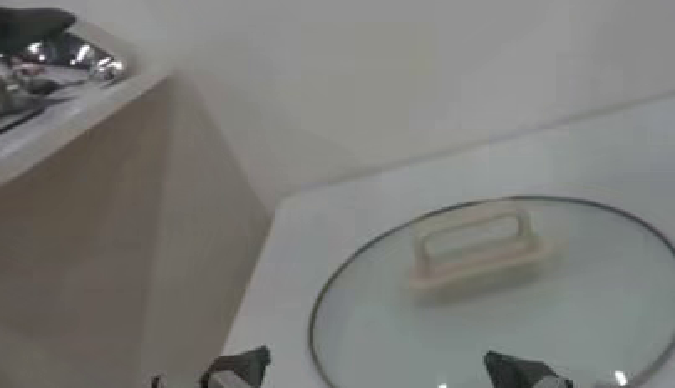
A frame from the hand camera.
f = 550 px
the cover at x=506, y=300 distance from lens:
16.1 in.
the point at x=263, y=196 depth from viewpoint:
29.9 in.
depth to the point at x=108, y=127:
29.0 in.
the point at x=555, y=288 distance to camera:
15.8 in.
